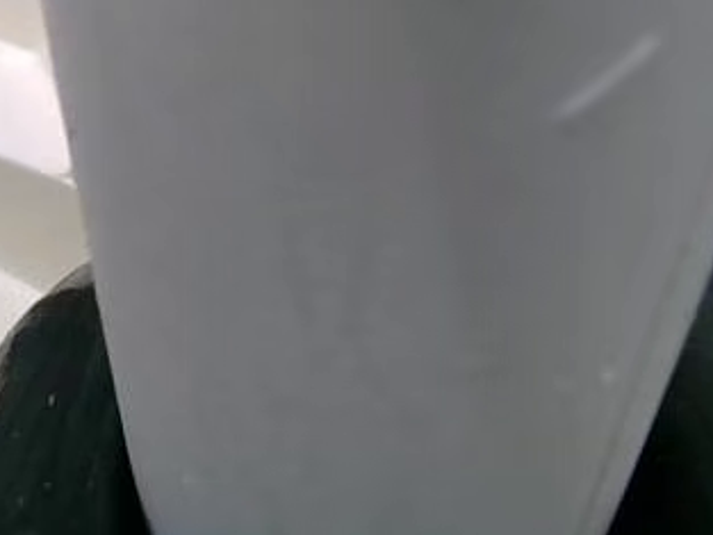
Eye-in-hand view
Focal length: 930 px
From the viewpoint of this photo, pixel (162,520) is 2.5 in away.
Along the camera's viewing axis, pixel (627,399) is 2.3 in out.
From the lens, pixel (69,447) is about 2.3 in away.
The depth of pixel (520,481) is 2.2 in.
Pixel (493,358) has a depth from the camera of 2.1 in.
